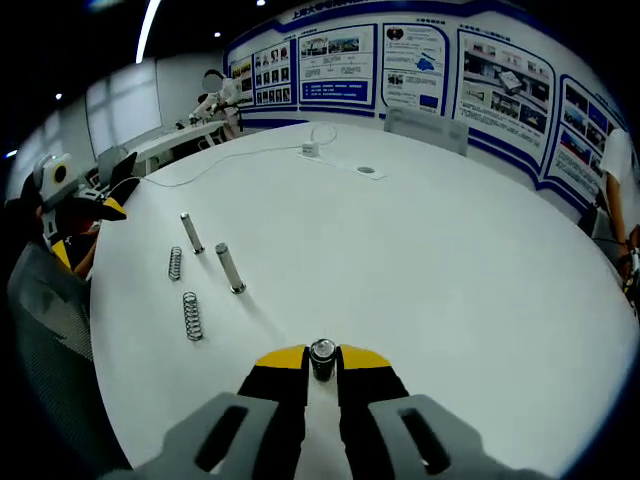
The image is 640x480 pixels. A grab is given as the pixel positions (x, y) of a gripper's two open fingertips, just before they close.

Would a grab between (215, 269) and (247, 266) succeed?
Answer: Yes

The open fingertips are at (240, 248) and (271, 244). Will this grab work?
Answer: No

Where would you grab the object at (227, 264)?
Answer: [[210, 276], [251, 264]]

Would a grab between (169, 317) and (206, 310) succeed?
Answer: Yes

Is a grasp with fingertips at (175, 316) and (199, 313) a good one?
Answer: Yes

